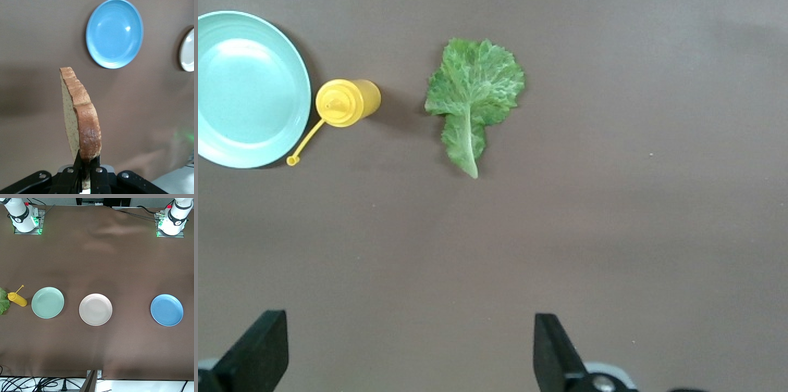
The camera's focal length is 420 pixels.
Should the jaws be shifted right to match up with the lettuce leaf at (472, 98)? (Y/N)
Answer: Y
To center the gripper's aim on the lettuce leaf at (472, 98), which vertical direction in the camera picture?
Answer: up
